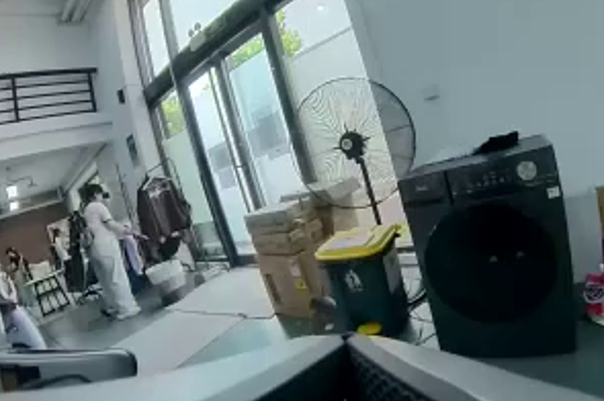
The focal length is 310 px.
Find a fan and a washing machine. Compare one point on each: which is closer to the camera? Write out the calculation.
Fan: at (357, 127), depth ≈ 192.5 cm
Washing machine: at (488, 221), depth ≈ 108.5 cm
Compare the depths: 108.5 < 192.5
Closer to the camera: washing machine
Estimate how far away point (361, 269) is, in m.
1.564
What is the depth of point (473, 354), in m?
1.240
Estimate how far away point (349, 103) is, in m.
1.909
